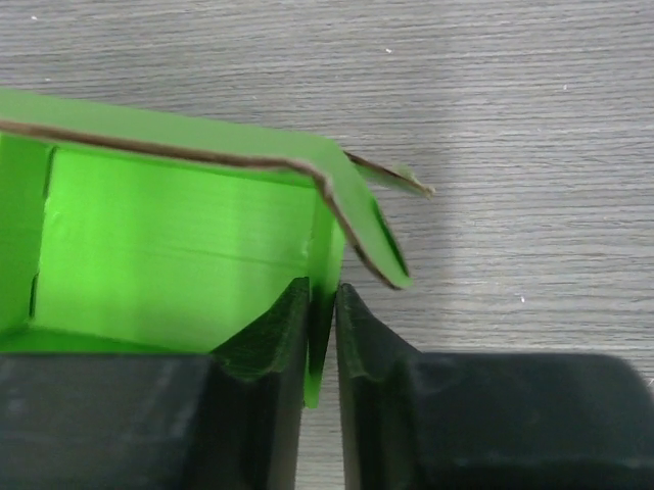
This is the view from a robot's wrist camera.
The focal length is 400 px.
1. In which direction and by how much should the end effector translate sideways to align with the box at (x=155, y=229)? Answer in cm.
6.6 to the left
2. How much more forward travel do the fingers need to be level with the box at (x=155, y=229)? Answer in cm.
2.4
